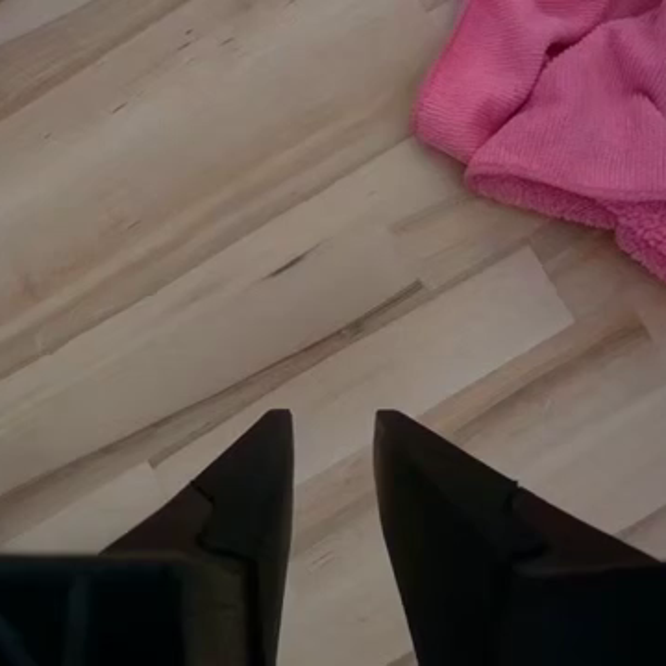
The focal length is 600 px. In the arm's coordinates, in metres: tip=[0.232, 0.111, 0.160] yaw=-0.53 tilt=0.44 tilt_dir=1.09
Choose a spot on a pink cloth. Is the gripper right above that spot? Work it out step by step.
Pink cloth: pixel (655, 119)
Spot straight below the gripper: (311, 412)
Error right in the image ≈ 0.141 m
Error up in the image ≈ 0.121 m
Image right, in the arm's axes = (cos(yaw), sin(yaw)) = (cos(-0.53), sin(-0.53)) = (0.863, -0.506)
Image up, in the arm's axes = (-sin(yaw), cos(yaw)) = (0.506, 0.863)
Move = error right × image right + error up × image up = 0.141 × (0.863, -0.506) + 0.121 × (0.506, 0.863) = (0.183, 0.033) m
New position = tip + move = (0.232, 0.111) + (0.183, 0.033) = (0.415, 0.144) m
Length of the move = √(0.183² + 0.033²) = 0.186 m
Lined up (within 0.02 m)? 0.186 ≥ 0.02, so no
